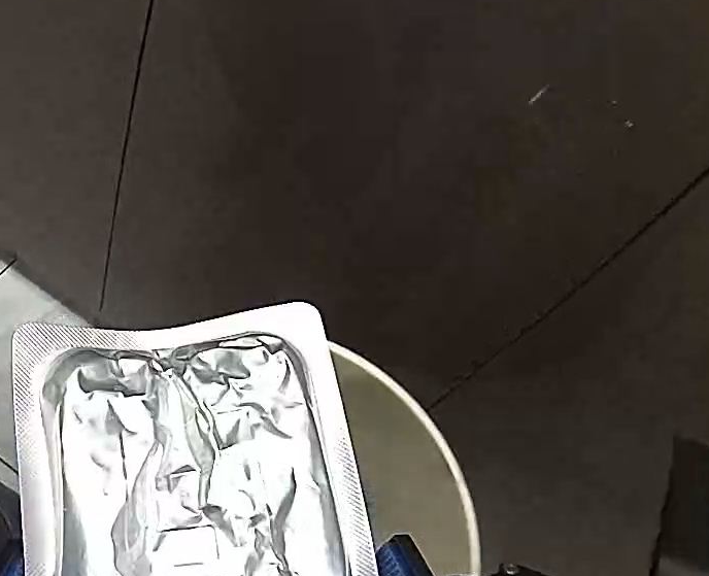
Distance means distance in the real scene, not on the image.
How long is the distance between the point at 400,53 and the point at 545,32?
89 mm

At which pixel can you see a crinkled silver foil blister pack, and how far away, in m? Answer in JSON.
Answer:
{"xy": [198, 551], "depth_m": 0.108}

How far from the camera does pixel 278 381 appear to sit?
0.13 meters

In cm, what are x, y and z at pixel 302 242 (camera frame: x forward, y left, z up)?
(49.8, 4.0, 3.6)

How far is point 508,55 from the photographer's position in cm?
33.4

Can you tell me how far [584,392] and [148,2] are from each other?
0.42 meters

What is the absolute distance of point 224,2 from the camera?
1.253ft

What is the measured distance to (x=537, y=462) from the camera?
0.54 meters

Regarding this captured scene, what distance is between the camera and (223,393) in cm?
12.7

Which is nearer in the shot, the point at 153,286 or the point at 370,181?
the point at 370,181

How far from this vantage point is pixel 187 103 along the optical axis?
17.77 inches

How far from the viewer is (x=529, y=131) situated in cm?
35.9

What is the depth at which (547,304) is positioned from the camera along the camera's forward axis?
16.96 inches

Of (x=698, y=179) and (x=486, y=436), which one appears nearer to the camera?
(x=698, y=179)

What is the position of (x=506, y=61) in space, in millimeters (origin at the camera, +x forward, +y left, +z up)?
(337, -90, 129)

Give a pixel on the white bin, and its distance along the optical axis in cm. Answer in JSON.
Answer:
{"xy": [440, 469], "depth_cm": 27.1}

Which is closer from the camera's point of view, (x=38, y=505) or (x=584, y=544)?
(x=38, y=505)

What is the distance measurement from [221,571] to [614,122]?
0.32 metres

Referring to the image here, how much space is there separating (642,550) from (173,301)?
539mm
